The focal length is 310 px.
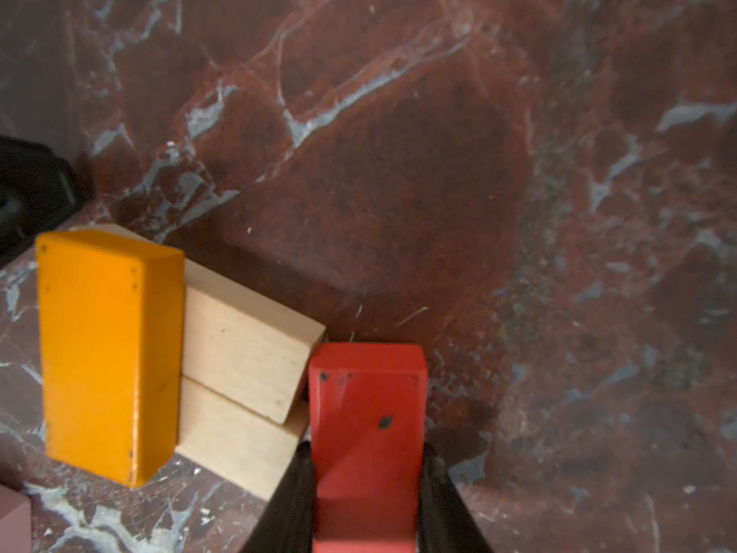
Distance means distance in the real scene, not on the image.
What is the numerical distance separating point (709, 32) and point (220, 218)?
4.85 inches

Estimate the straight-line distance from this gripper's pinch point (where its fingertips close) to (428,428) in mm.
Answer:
22

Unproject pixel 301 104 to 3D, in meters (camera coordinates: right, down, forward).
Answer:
(-0.018, -0.043, 0.083)

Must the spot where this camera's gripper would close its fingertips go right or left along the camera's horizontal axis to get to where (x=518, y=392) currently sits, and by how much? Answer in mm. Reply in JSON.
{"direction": "right", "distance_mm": 45}

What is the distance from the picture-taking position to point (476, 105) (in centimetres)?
7.7

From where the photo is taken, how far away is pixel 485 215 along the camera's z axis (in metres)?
0.081

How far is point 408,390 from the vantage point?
76 mm

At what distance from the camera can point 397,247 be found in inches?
3.40

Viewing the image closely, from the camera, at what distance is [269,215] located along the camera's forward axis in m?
0.090

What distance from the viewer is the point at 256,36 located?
0.082 m

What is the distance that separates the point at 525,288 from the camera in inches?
3.28

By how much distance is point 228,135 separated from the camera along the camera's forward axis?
8.8 cm

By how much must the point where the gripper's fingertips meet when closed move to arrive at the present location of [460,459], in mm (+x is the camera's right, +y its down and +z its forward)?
(31, 1, 1)

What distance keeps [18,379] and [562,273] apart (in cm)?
19.3

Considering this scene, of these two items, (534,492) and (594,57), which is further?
(534,492)

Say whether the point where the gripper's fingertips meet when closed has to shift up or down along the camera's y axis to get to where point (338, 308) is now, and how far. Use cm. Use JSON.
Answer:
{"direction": "up", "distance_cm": 4.2}

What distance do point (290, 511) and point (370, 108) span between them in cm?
9.1

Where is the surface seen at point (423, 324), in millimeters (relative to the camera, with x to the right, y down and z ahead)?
(15, 13, 89)

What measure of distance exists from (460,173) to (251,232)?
61mm

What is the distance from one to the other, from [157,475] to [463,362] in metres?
0.120

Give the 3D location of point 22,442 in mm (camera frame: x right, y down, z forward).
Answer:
(-142, 63, 124)

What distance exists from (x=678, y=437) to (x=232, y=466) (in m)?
0.124

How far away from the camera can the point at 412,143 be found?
81mm
